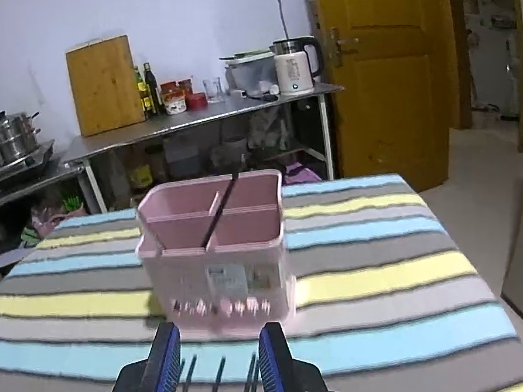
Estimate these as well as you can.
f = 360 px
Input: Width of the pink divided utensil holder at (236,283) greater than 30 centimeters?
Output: No
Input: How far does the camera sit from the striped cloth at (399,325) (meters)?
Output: 0.323 meters
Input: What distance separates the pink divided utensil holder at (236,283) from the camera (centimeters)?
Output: 34.8 centimeters
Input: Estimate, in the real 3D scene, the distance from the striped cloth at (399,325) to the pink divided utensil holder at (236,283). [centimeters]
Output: 17.2 centimeters
